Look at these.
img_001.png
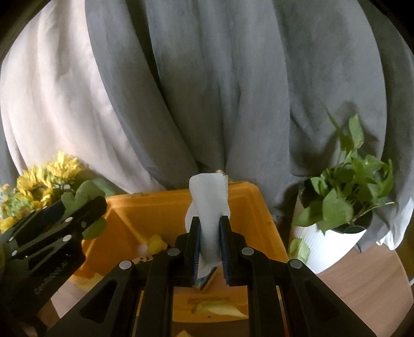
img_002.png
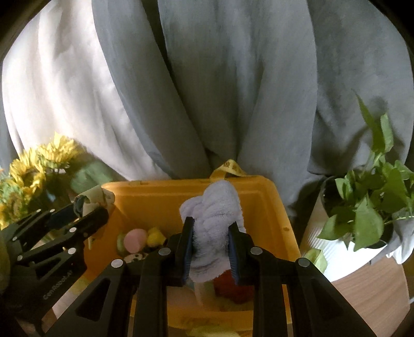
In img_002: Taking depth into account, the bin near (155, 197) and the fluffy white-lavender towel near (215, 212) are 166 mm apart.
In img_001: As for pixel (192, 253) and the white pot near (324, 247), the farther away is the white pot near (324, 247).
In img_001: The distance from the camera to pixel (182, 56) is 175 mm.
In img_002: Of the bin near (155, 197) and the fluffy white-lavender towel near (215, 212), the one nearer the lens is the fluffy white-lavender towel.
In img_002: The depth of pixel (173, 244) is 83 mm.
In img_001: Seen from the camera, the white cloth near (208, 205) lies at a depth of 124 mm.
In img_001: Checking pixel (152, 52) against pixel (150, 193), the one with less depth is pixel (152, 52).
